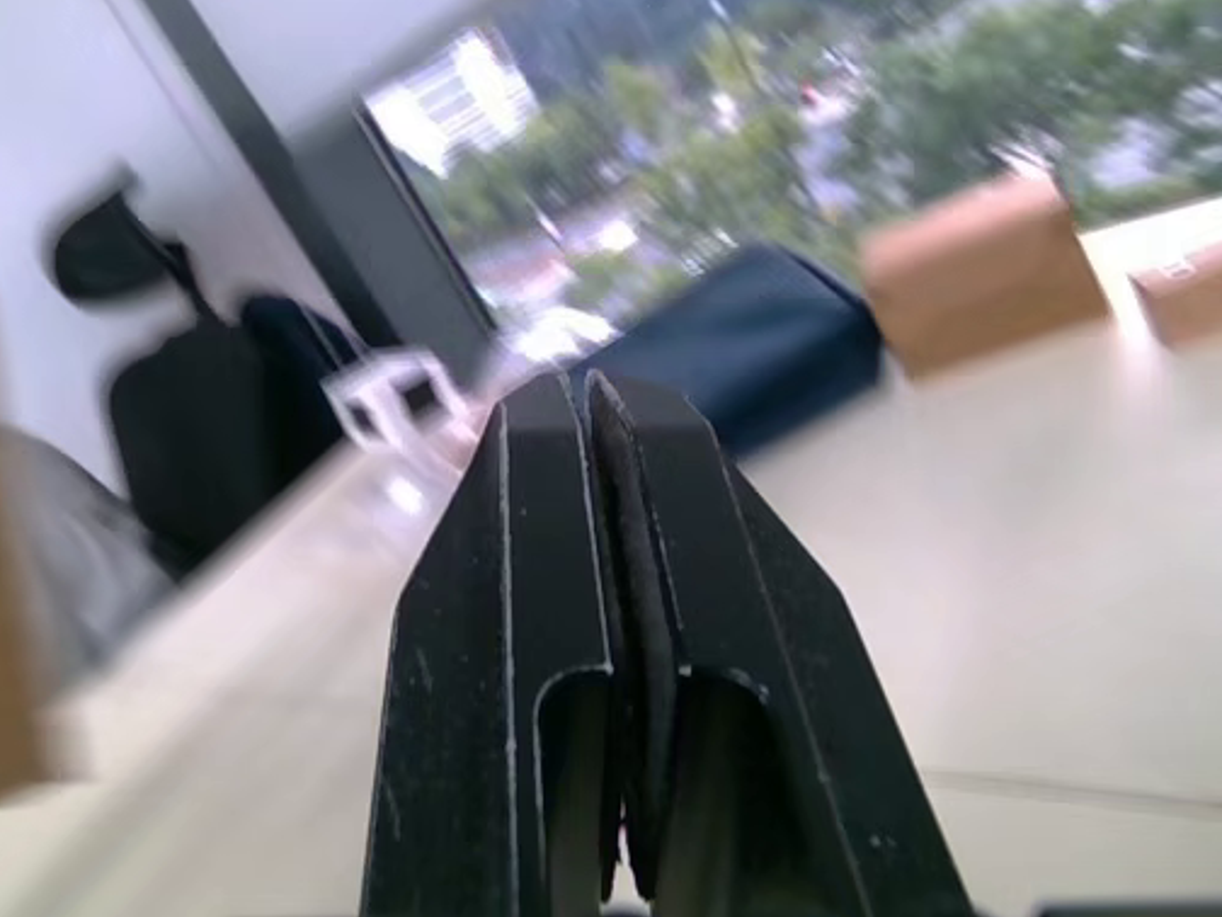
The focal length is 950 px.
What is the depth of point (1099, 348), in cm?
44.8
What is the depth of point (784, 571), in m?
0.07
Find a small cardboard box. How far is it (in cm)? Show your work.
Pixel: (958, 287)
Opposite edges: (873, 307), (1078, 239)
Span in the image = sqrt((1078 - 873)^2 + (307 - 239)^2) = 216 px
Actual span ≈ 10.3 cm
Distance = focal length * actual span / span in the image = 950 * 10.3 / 216 = 45.3 cm
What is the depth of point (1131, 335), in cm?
44.5
